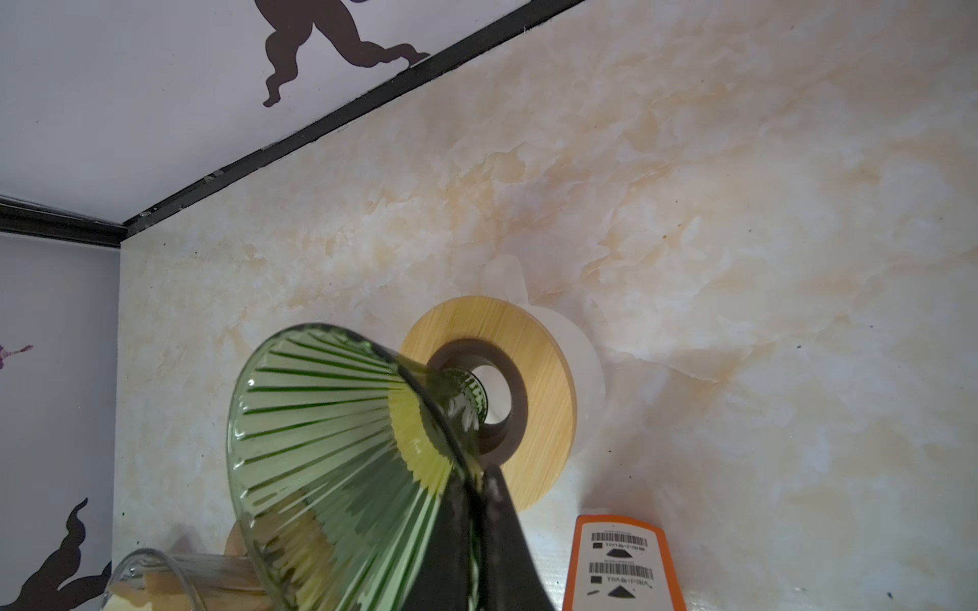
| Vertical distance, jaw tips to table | 16.6 centimetres |
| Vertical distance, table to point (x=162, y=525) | 0.0 centimetres |
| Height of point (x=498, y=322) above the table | 9.8 centimetres |
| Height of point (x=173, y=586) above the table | 16.6 centimetres |
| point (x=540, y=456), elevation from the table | 9.7 centimetres |
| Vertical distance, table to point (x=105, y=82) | 12.2 centimetres |
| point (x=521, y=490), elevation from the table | 9.7 centimetres |
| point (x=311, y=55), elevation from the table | 3.7 centimetres |
